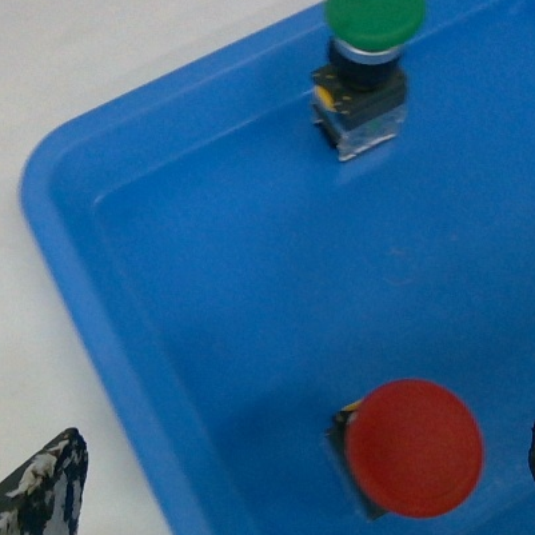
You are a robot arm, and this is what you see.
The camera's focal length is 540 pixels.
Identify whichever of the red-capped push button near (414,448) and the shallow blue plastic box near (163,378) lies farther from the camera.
the shallow blue plastic box

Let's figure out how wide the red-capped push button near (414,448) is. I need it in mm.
38 mm

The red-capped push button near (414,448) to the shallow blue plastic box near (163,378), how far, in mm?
117 mm

